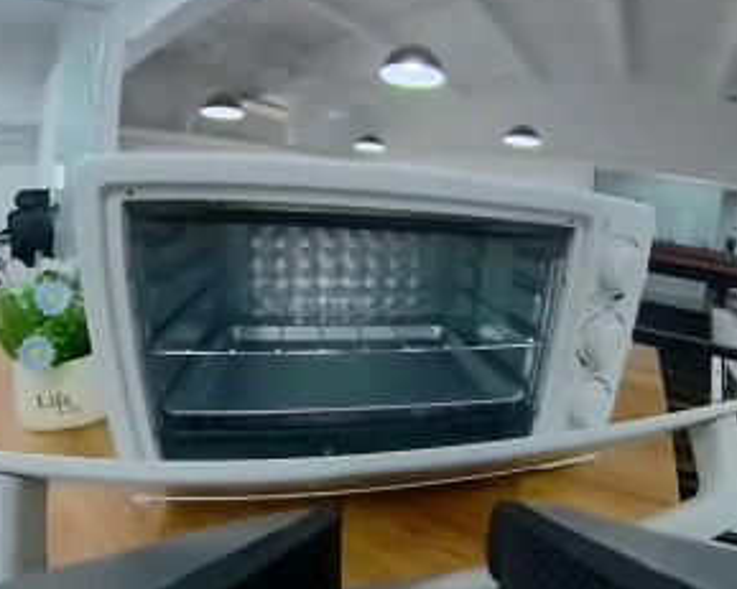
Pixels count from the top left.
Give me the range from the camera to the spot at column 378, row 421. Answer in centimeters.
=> 30.2 centimeters
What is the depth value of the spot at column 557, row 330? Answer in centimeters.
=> 28.8 centimeters
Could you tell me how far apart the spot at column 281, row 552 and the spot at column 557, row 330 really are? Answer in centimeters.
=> 27.5 centimeters
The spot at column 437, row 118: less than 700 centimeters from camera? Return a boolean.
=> True
